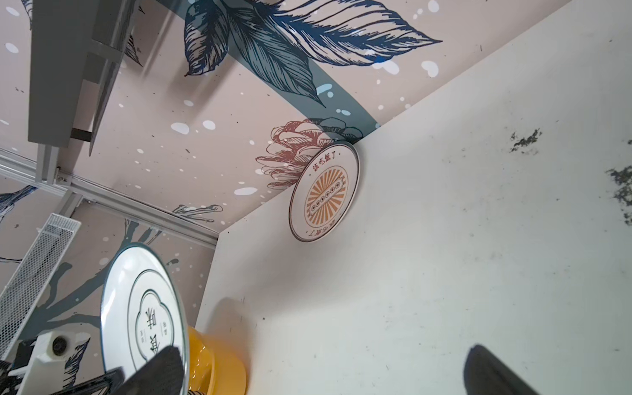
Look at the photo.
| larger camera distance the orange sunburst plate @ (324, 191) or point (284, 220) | point (284, 220) |
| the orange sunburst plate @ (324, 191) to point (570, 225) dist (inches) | 13.6 |
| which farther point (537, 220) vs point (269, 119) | point (269, 119) |
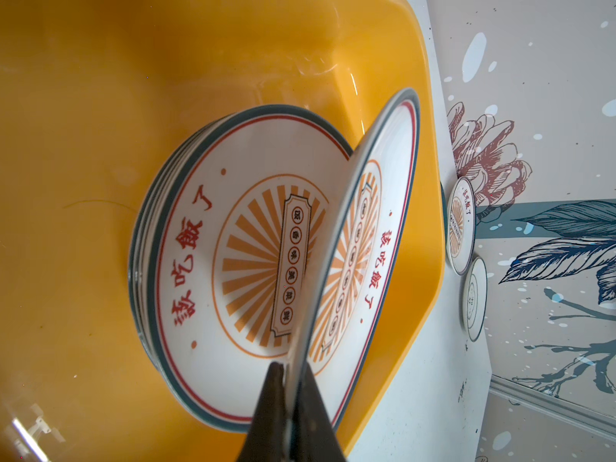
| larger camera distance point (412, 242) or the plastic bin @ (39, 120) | point (412, 242) |
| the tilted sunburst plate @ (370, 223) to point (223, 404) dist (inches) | 4.9 |
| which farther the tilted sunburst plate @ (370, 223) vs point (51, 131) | tilted sunburst plate @ (370, 223) |
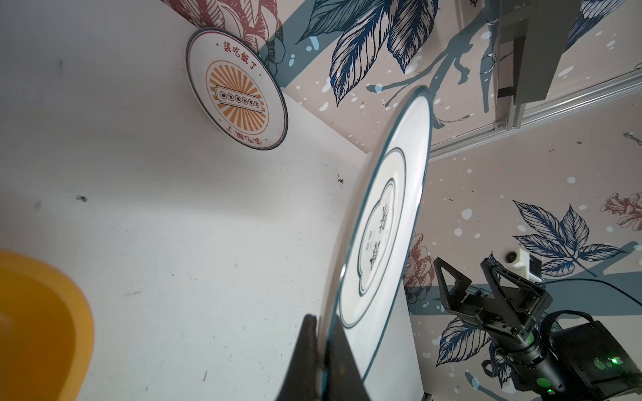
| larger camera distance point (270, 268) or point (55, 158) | point (270, 268) |
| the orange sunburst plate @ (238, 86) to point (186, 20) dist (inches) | 3.9 |
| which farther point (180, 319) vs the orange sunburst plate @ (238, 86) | orange sunburst plate @ (238, 86) |
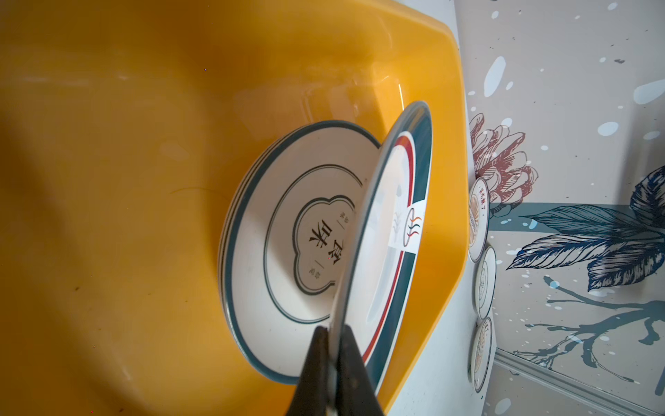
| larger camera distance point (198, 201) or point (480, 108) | point (480, 108) |
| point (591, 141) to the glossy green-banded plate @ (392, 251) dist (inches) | 19.6 |
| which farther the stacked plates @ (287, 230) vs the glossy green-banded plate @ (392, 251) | glossy green-banded plate |
